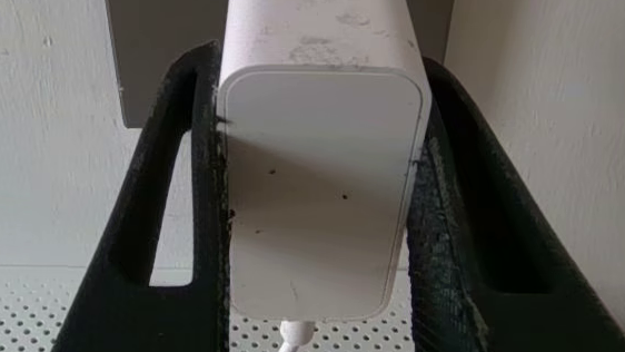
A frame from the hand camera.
**distance camera the spot at pixel (558,115)**
About 208mm

**I'd like to know the distance between the spot at pixel (250,215) and the spot at pixel (122,103).**
About 84mm

**the spot at pixel (122,103) vs the spot at pixel (250,215), which is further away**
The spot at pixel (122,103)

**Please tell me the depth of the spot at pixel (7,117) as seen from the camera.**
About 197mm

**Is the spot at pixel (70,93) out past 260mm from the camera? (Y/N)**
N

**As seen in the photo, which lies farther from the camera: the spot at pixel (576,59) or the spot at pixel (356,144)?**
The spot at pixel (576,59)

**dist the spot at pixel (7,117) to the spot at pixel (70,93)?**
About 22mm

